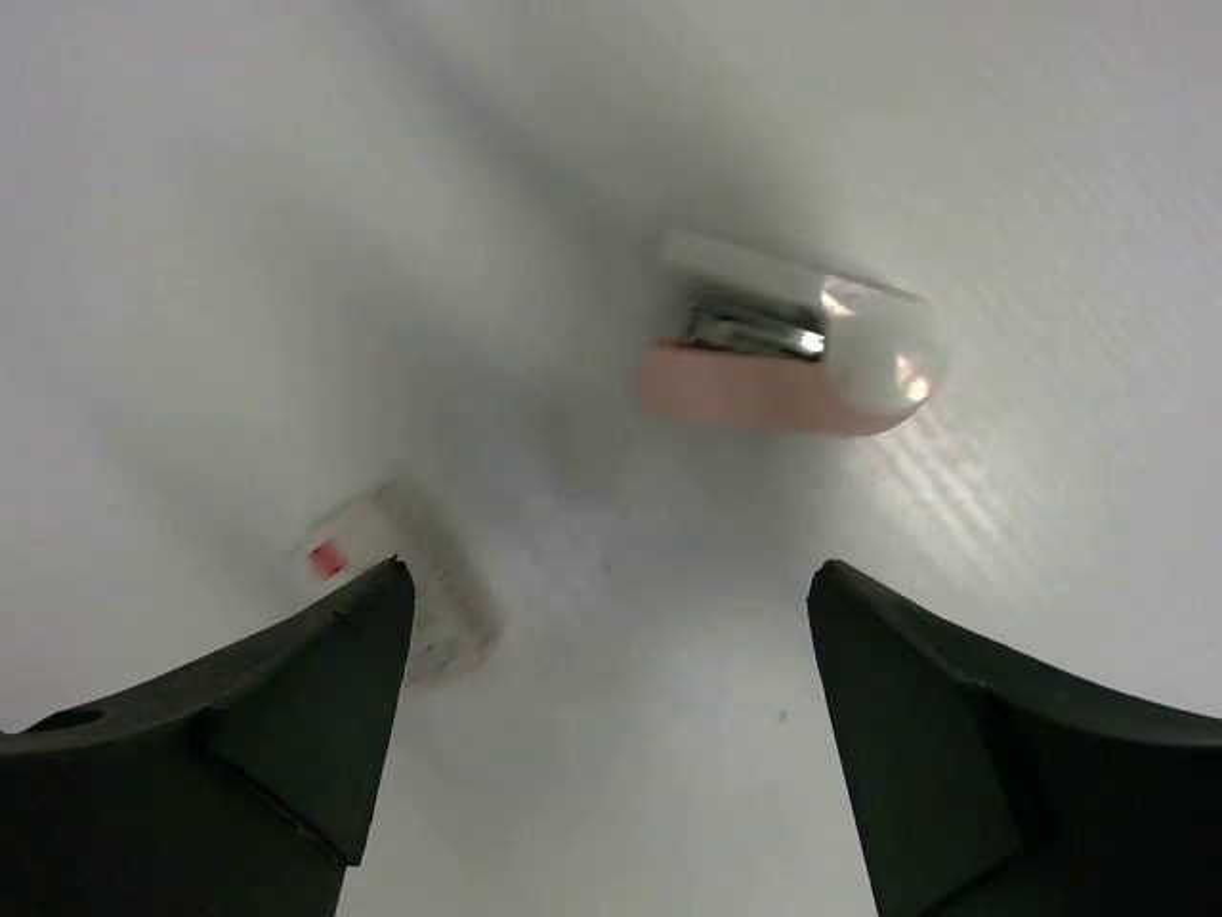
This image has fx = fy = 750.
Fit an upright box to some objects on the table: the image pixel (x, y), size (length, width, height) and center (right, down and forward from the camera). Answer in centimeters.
1. pink pencil sharpener: [768, 341], [6.3, 4.0, 2.5], [4.0, -2.7, 17.2] cm

